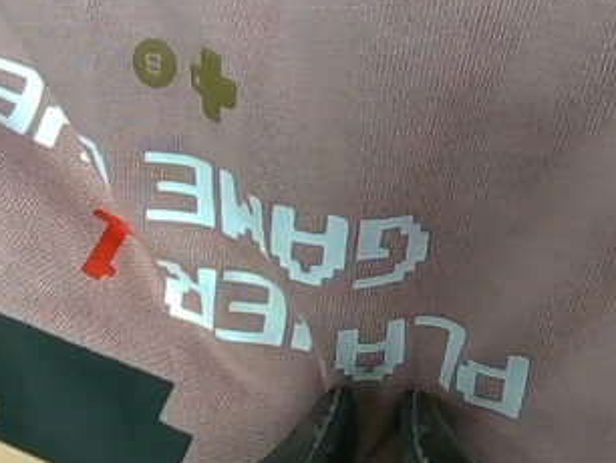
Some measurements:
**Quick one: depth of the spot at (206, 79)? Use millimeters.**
I'd estimate 132mm.

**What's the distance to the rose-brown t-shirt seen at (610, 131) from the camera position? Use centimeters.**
Roughly 11.8cm from the viewpoint.

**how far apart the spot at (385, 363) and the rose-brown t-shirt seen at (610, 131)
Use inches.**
~2.1in

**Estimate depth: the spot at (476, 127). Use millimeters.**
The depth is 122mm.

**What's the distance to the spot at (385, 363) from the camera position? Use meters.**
That's 0.134m.

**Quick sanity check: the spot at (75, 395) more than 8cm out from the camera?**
Yes.

